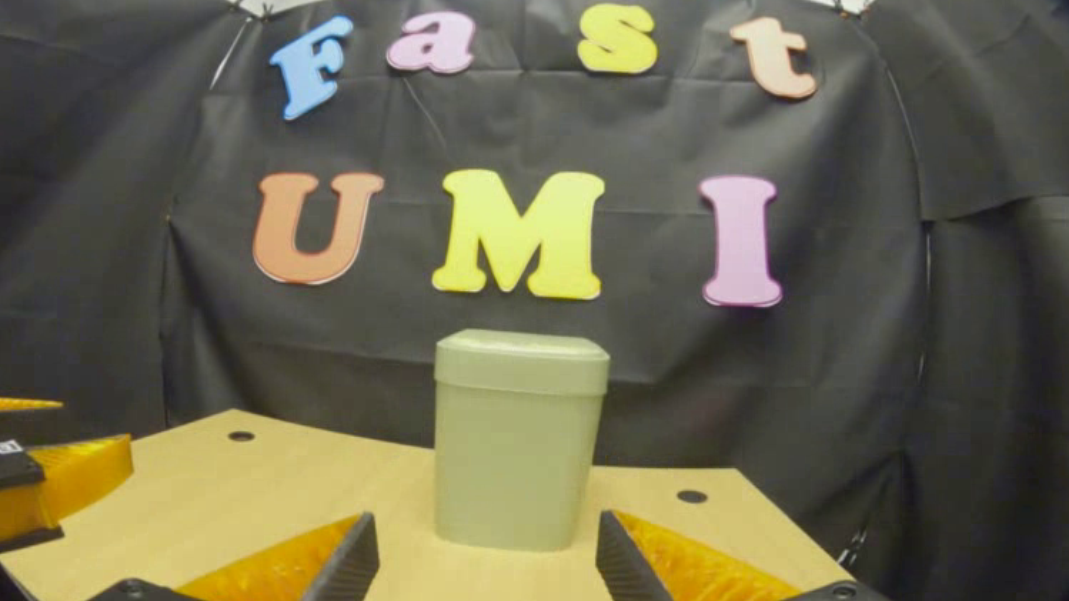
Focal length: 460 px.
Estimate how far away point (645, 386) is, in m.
0.88
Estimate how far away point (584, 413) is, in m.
0.51
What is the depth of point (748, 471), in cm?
82.4
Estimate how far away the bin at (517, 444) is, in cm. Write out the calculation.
Physical size ≈ 18.9 cm
Opposite edges: (435, 435), (594, 447)
Size in pixels = √((594 - 435)² + (447 - 435)²) = 159 px
Depth = focal length × physical size / size in pixels = 460 × 18.9 / 159 = 54.7 cm
